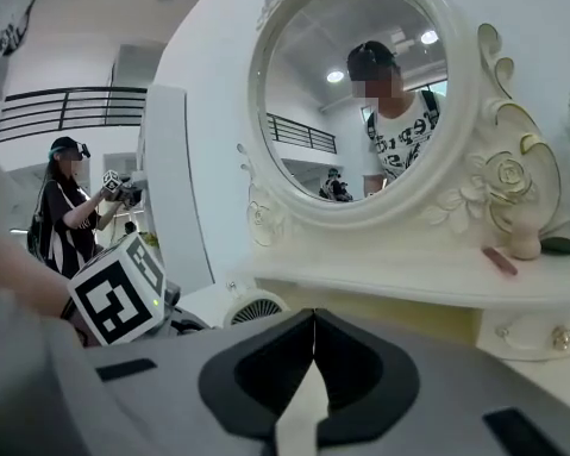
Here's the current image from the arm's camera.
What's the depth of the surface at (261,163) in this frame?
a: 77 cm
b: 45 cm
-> b
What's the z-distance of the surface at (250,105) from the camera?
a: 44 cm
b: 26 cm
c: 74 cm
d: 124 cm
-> a
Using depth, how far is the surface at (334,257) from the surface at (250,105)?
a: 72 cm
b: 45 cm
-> b
